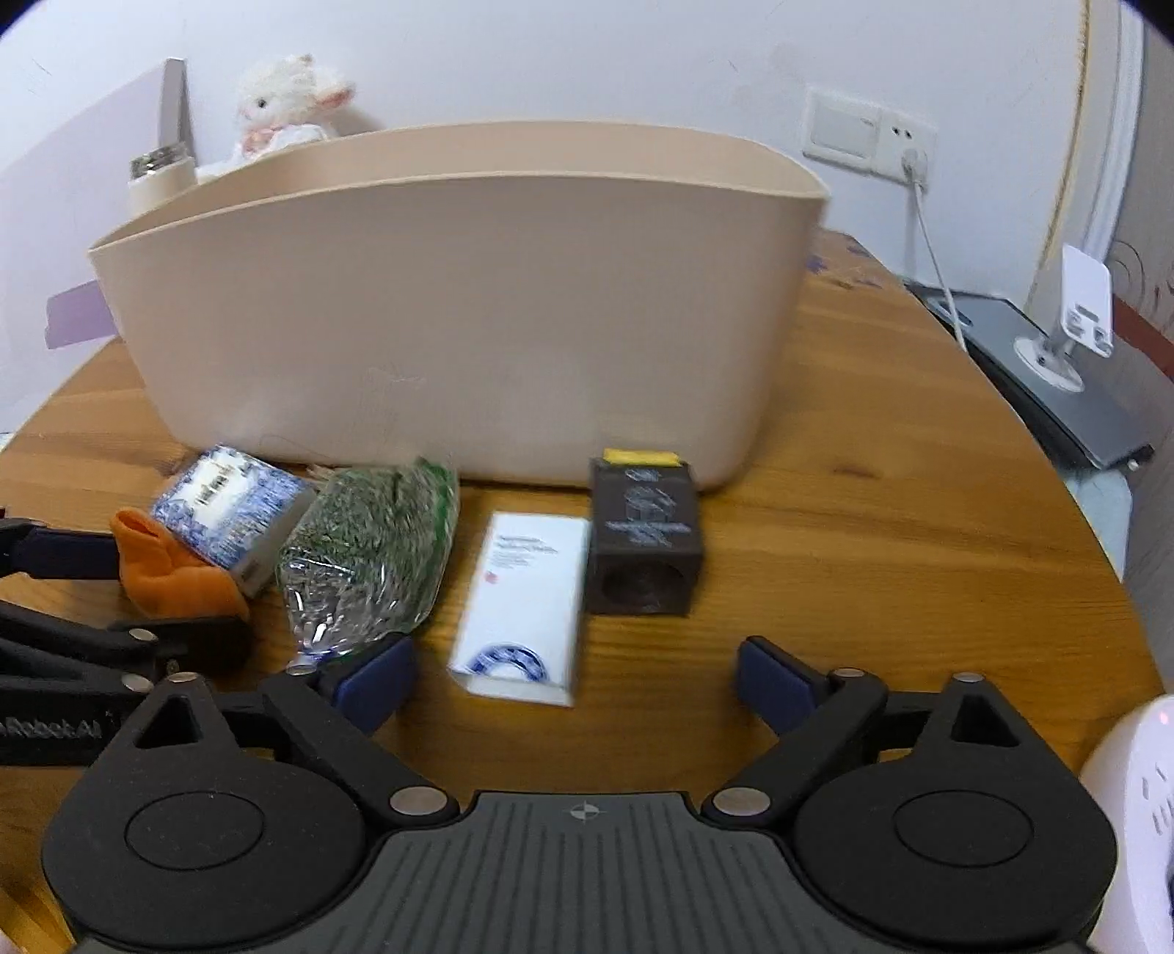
1. Judging by the image, how wide do you think the white box near <519, 624> is, in inches?
about 1.3 inches
2. What distance is the white box near <519, 624> from the camera at, in inches?
about 6.0 inches
